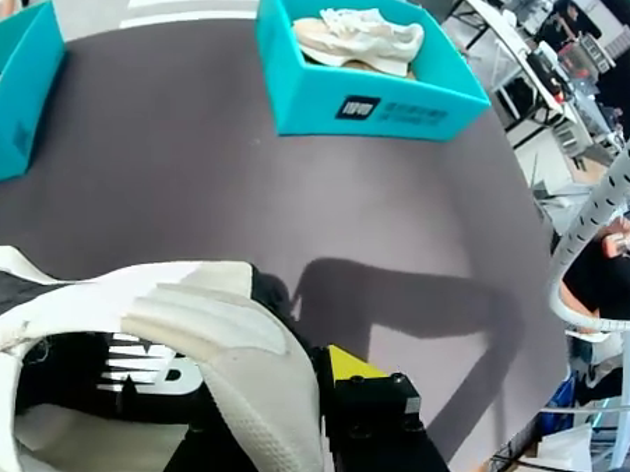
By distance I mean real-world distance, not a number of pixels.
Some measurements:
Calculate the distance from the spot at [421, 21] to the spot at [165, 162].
62.0 cm
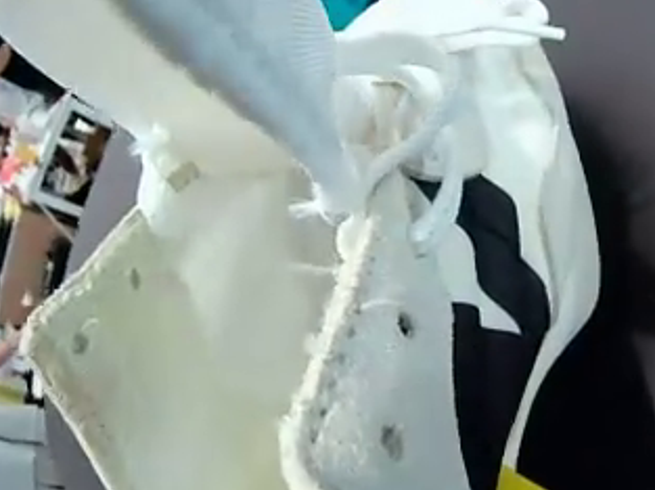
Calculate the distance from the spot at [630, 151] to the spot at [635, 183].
1.8 cm
